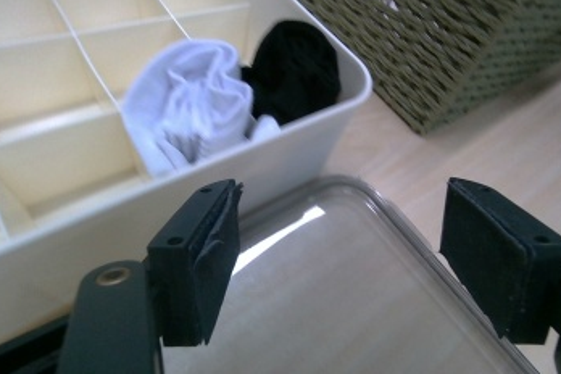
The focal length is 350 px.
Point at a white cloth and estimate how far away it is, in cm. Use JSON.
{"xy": [186, 108], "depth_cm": 16.1}
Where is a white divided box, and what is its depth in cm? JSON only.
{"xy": [76, 200], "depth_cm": 19.0}
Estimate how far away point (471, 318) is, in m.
0.207
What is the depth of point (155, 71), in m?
0.162
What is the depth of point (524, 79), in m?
0.368
